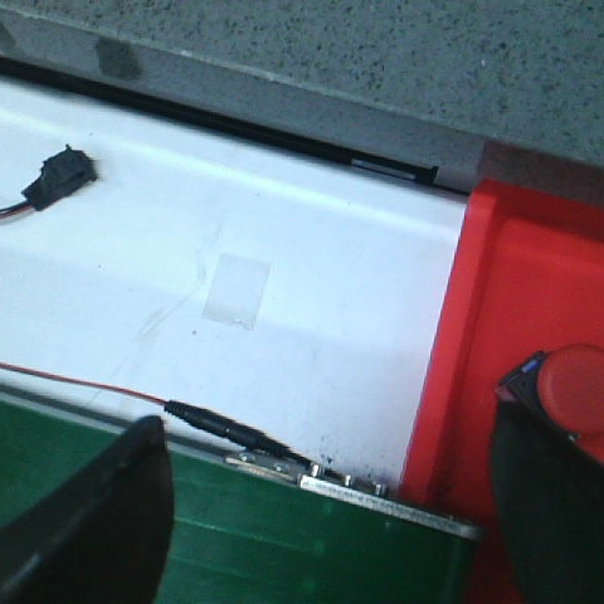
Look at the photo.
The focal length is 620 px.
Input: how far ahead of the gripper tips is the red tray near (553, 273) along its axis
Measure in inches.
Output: 9.1 inches
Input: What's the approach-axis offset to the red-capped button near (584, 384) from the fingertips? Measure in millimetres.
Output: 133 millimetres
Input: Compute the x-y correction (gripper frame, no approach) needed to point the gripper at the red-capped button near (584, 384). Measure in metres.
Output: 0.105 metres right, 0.058 metres down
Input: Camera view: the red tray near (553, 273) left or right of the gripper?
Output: right
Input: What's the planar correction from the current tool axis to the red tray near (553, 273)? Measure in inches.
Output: 4.8 inches right, 1.7 inches down
